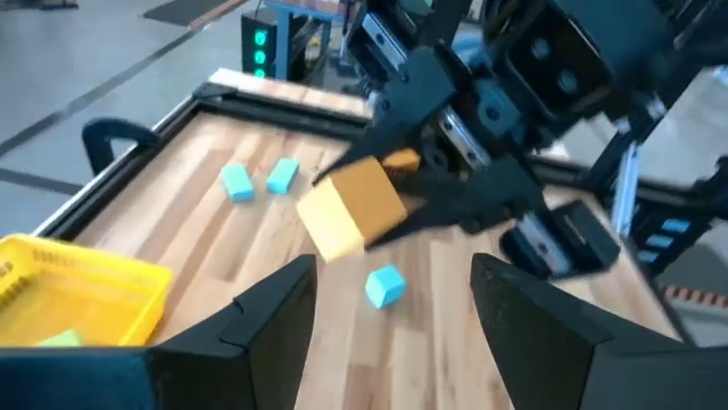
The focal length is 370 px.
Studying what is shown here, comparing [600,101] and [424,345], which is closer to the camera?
[600,101]

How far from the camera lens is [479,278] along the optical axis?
101 mm

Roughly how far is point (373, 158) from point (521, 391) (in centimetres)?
10.4

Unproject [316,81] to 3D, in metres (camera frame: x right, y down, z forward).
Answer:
(-0.342, -0.875, 2.534)

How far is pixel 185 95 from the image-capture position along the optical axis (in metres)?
2.65

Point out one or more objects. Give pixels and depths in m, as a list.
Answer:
- block [347,211]: 0.141 m

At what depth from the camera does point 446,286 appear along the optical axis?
18.06 inches

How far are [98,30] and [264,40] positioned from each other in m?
1.89

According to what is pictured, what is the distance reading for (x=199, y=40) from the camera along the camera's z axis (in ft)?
11.50

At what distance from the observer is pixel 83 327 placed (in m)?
0.34

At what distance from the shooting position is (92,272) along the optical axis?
0.34 meters

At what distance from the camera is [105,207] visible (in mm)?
453

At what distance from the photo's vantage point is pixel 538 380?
0.07m

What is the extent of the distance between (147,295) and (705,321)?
234.8 centimetres

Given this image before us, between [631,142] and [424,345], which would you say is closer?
[424,345]

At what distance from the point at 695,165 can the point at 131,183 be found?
3053 mm

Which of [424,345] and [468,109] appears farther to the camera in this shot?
[424,345]

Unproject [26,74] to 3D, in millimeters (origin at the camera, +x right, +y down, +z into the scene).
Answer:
(-2317, -914, 2489)
